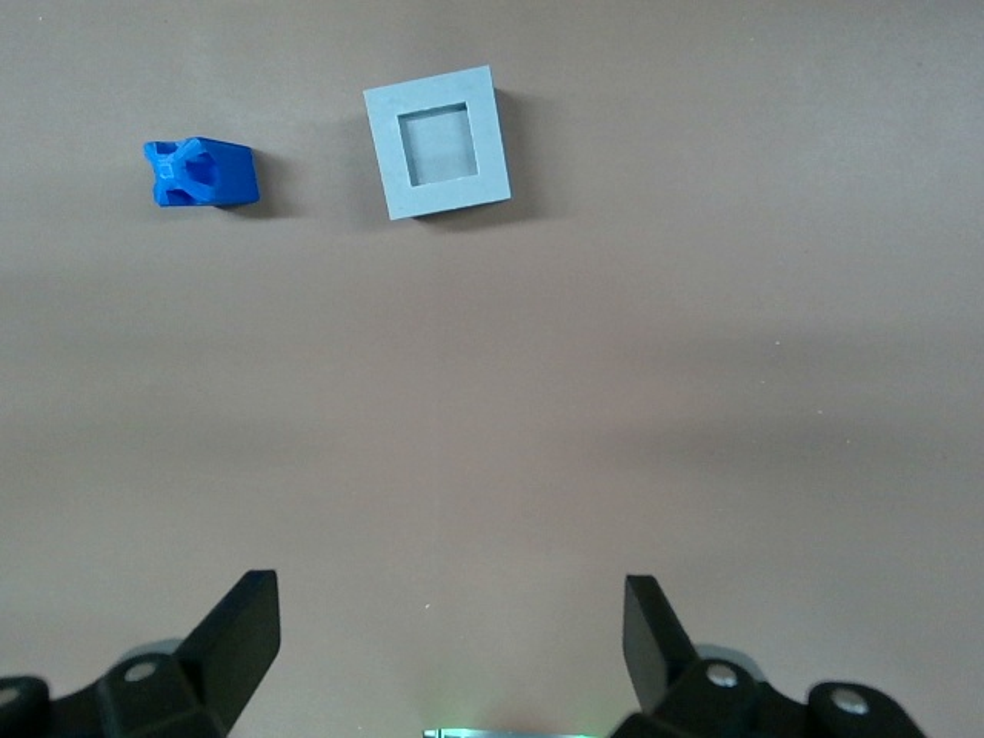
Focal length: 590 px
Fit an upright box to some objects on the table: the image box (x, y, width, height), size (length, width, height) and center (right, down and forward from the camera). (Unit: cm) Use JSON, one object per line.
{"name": "blue plastic block", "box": [143, 137, 117, 71], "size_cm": [4.7, 4.6, 8.9], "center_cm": [-22.2, -15.2, 46.9]}

